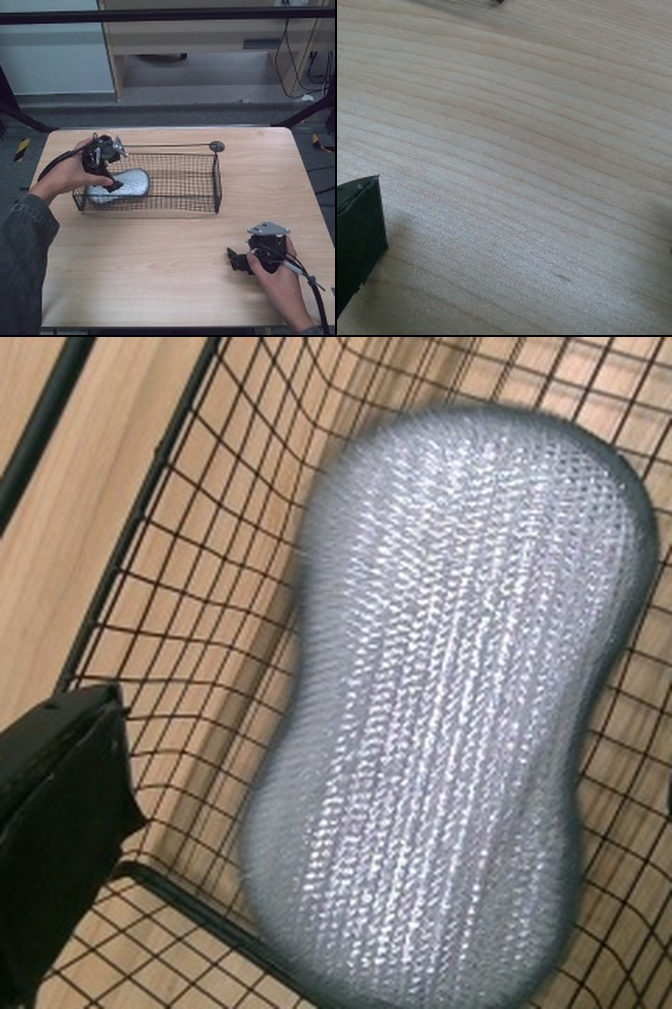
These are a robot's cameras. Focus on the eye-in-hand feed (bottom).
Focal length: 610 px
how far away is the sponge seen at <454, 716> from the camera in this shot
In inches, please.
It's 6.4 in away.
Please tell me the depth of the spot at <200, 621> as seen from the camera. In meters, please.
It's roughly 0.214 m from the lens.
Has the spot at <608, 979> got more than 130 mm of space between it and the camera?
yes
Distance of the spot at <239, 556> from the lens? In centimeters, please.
Its depth is about 21.1 cm.
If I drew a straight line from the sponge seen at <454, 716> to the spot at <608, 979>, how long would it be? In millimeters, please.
Close to 89 mm.
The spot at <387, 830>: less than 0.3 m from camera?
yes
